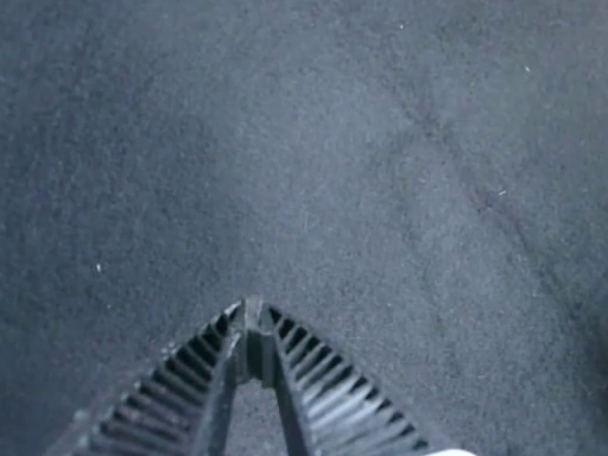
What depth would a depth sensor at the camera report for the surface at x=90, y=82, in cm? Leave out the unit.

15.5

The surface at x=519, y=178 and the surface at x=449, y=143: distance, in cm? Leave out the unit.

3.1

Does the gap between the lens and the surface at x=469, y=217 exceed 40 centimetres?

No

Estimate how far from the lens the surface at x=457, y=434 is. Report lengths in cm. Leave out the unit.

16.3

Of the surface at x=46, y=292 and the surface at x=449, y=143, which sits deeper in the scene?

surface at x=449, y=143

